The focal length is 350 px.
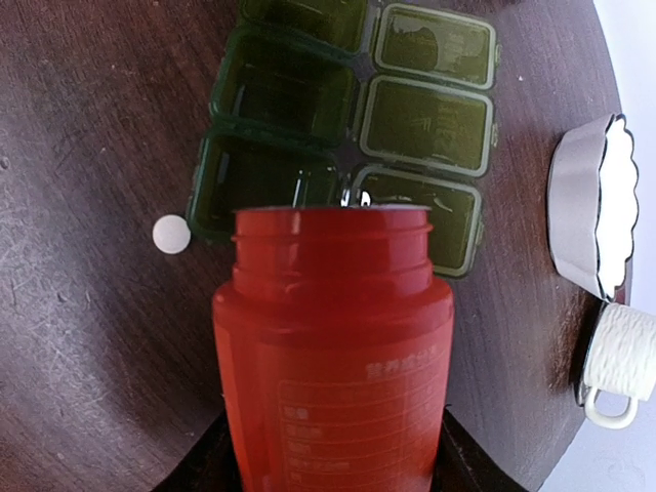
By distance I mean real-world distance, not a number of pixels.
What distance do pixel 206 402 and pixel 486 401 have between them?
18.0 centimetres

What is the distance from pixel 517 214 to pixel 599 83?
9.61 inches

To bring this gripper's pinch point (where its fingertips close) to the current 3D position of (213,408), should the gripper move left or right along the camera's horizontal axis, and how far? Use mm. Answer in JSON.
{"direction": "left", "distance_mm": 44}

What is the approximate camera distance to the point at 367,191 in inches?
3.95

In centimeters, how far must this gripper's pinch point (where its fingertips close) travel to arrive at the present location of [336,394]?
4.6

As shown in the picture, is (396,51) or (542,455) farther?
(542,455)

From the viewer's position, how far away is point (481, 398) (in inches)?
7.69

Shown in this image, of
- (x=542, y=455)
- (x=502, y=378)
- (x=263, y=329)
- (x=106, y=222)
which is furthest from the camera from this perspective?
(x=542, y=455)

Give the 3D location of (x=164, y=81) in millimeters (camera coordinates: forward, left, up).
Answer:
(88, 50, 49)

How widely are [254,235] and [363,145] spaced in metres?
0.052

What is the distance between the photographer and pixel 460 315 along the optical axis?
16.9cm

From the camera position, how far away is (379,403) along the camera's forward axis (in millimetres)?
58

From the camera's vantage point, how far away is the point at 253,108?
0.093 metres

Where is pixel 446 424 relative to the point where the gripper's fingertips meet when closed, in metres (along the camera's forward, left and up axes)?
(-0.017, -0.026, 0.010)

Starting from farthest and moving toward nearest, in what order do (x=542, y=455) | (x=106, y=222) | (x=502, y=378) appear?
1. (x=542, y=455)
2. (x=502, y=378)
3. (x=106, y=222)

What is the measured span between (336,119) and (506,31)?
0.517 ft

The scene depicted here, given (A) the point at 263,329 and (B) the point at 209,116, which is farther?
(B) the point at 209,116

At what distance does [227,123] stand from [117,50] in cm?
4.4

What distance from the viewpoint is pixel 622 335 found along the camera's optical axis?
0.261 m

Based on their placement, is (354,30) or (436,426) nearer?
(436,426)

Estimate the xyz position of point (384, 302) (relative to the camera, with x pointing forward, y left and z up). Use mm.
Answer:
(60, -9, -10)

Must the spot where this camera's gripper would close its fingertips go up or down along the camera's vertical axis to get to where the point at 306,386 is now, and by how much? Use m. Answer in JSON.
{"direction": "up", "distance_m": 0.030}

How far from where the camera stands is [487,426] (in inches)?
8.23

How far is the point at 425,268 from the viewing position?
6.8 centimetres

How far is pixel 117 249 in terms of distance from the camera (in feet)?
0.290

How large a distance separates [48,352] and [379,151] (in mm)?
120

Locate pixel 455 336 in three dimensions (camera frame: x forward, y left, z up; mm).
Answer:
(169, -64, -49)
